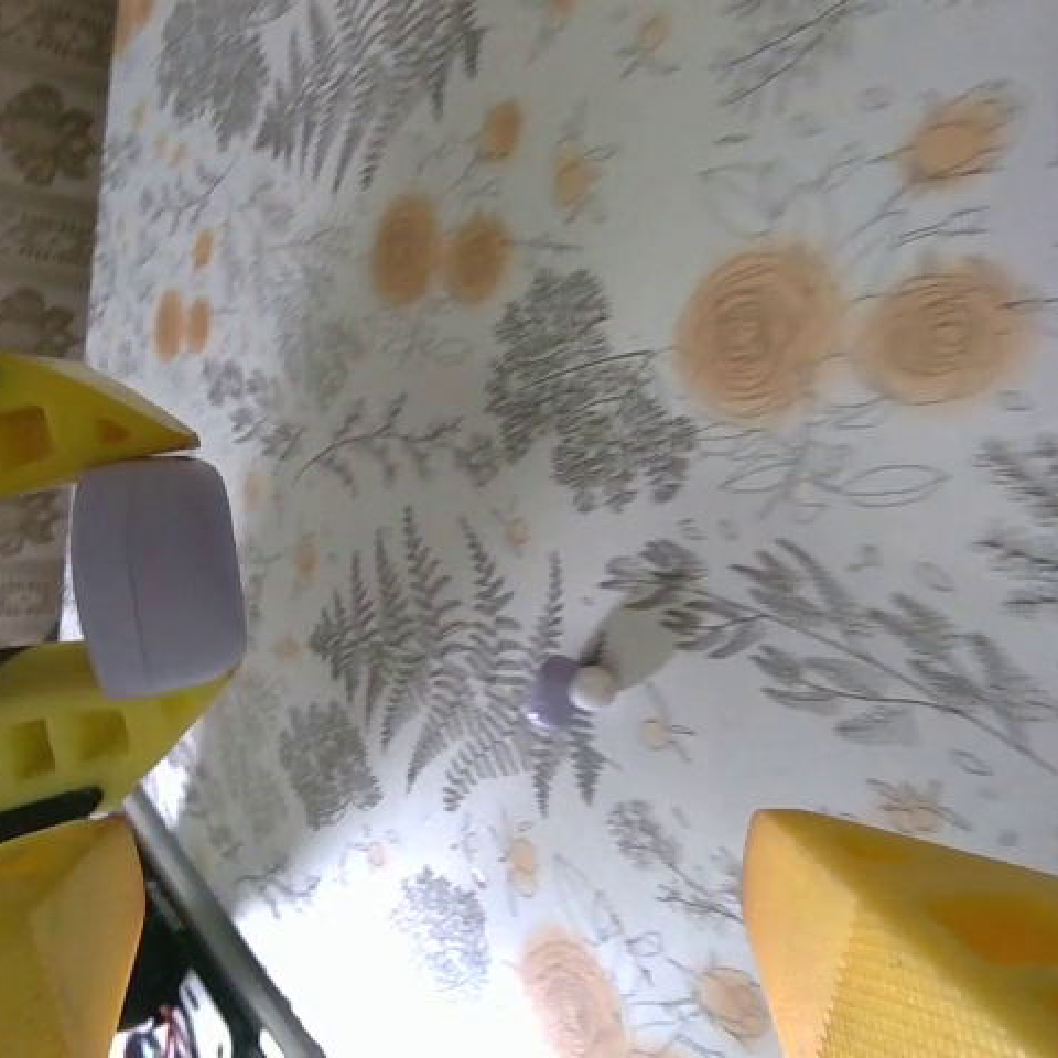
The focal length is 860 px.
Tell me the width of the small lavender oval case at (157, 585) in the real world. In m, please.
0.026 m

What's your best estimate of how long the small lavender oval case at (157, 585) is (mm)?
39 mm

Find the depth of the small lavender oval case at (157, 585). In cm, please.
14.2 cm

